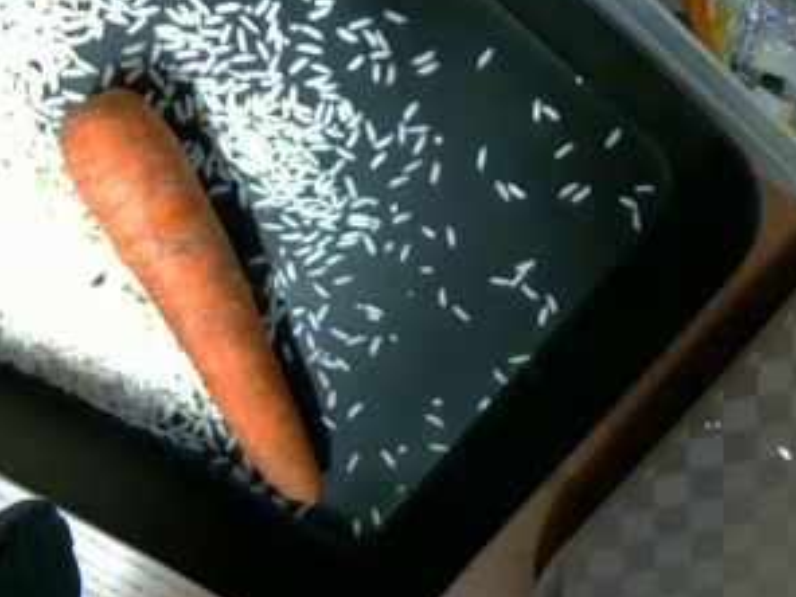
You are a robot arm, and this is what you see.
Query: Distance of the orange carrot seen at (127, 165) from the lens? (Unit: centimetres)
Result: Approx. 22 cm
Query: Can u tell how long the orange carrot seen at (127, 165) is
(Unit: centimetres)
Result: Approx. 13 cm
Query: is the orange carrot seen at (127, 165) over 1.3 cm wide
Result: Yes
